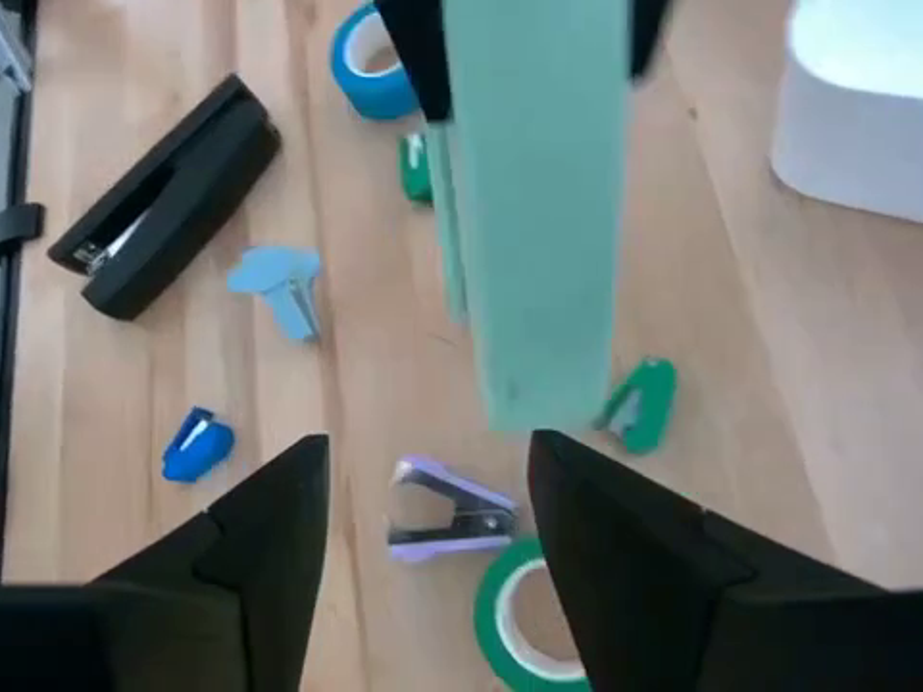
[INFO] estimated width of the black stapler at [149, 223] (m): 0.06
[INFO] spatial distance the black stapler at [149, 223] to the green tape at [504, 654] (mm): 281
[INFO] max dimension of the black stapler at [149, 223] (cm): 15
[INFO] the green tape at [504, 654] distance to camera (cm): 23
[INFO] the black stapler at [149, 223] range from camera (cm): 35
